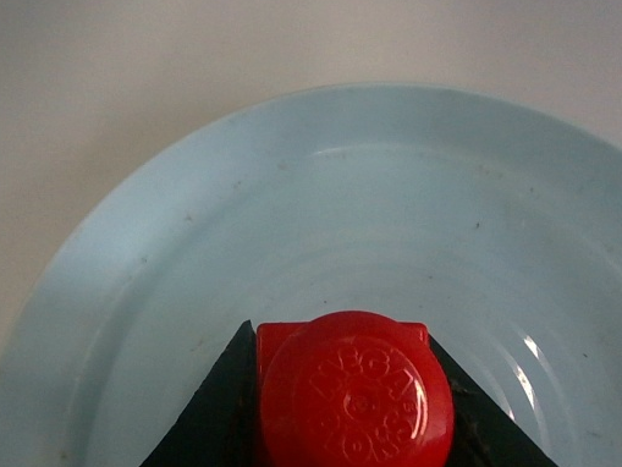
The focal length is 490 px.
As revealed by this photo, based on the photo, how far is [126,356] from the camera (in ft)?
0.408

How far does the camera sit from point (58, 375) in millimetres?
119

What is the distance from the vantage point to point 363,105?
141 mm

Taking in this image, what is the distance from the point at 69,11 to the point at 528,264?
186mm

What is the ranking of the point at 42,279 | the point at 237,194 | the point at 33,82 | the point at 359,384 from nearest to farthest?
the point at 359,384 < the point at 42,279 < the point at 237,194 < the point at 33,82

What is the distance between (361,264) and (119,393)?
7.1 cm

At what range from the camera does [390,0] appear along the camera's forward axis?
0.178 metres

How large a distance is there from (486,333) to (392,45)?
0.329 feet

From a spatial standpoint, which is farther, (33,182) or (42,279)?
(33,182)

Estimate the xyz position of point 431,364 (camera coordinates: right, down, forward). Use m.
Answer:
(0.018, 0.020, 0.073)

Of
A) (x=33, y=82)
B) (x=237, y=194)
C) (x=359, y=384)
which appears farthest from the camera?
(x=33, y=82)

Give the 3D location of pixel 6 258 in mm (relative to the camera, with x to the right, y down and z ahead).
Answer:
(-91, 8, 141)

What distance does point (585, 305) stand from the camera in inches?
5.00

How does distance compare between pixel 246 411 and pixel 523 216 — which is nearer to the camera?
pixel 246 411

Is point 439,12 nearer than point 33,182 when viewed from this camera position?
No

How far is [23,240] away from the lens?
14.3cm

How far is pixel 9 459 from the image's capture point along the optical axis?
11.2cm

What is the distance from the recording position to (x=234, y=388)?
76 mm

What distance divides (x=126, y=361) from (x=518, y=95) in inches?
5.53

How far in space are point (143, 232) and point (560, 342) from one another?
0.370 feet

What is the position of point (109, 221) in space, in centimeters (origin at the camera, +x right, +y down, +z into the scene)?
(-5.4, -0.3, 12.9)

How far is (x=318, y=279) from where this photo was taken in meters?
0.132

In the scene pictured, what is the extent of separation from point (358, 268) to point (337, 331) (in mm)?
59
